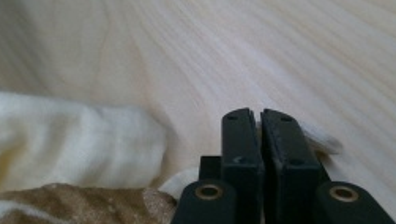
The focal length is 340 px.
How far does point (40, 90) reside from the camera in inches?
5.43

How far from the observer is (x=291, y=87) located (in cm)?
12.5

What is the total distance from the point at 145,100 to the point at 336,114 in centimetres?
7.0

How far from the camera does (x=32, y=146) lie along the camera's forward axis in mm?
103

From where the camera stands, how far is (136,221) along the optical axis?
7.4 cm

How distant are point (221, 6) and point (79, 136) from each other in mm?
81

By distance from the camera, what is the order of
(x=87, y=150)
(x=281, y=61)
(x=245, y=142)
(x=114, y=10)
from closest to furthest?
(x=245, y=142) → (x=87, y=150) → (x=281, y=61) → (x=114, y=10)

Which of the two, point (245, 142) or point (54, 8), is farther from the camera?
point (54, 8)

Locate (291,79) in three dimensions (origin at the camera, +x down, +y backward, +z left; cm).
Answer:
(-1.2, -12.7, -3.5)

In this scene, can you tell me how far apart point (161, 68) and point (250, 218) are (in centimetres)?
7.9

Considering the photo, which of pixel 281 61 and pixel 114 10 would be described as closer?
pixel 281 61

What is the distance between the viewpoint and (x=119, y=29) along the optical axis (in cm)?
14.8

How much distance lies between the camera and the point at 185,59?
0.449 feet

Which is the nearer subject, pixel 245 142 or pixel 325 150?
pixel 245 142

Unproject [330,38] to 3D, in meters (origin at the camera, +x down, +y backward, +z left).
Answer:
(-0.029, -0.133, -0.053)

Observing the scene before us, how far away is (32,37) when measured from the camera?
152 mm

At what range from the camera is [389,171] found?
10.7cm

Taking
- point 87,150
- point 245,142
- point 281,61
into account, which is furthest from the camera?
point 281,61

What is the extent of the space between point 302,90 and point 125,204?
0.077m

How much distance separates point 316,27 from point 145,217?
0.103 m

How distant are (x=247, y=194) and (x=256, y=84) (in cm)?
6.4

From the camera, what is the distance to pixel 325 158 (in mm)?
111

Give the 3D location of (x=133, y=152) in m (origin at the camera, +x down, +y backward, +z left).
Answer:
(0.013, -0.112, 0.021)
